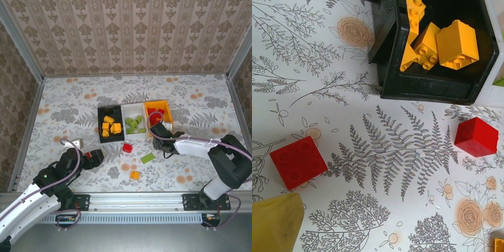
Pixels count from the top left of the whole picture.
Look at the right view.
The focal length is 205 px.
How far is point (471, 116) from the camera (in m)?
0.284
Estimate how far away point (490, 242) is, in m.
0.238
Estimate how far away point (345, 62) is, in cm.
21.9
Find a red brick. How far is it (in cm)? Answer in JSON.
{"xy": [298, 161], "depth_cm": 15.3}
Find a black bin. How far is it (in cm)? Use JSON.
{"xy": [435, 87], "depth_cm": 21.6}
